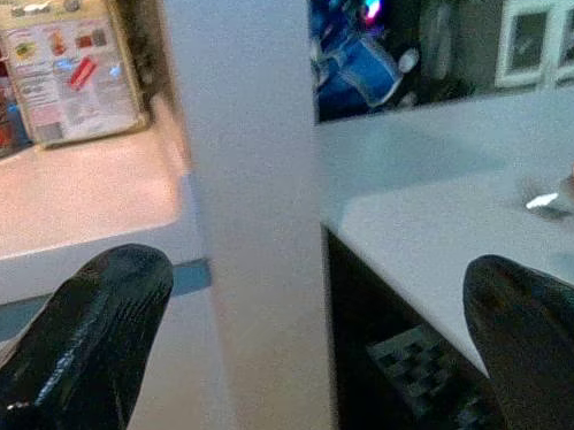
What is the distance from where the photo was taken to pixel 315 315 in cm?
39.8

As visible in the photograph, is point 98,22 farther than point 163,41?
Yes

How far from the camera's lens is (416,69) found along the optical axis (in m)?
1.233

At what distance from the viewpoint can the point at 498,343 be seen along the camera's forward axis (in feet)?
0.286

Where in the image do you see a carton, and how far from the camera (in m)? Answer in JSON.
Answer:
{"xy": [54, 59], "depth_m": 0.541}

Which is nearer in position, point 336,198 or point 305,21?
point 305,21

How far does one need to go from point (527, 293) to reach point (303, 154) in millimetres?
261

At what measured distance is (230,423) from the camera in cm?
42.1

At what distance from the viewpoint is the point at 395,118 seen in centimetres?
88.8

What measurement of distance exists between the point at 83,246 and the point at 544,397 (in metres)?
0.292

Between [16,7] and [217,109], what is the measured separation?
0.369m

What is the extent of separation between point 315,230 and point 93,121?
364 mm

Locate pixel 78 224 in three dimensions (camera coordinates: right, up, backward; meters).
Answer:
(-0.151, -0.007, -0.334)

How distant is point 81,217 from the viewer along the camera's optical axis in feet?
1.134

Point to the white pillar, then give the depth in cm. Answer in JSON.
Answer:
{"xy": [240, 186], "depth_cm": 32.9}

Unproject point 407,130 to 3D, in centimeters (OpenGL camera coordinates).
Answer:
(21.3, 14.8, -82.9)

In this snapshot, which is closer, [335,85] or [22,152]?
[22,152]

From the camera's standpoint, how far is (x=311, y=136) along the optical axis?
1.077 ft

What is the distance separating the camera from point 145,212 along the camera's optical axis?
34.3 centimetres
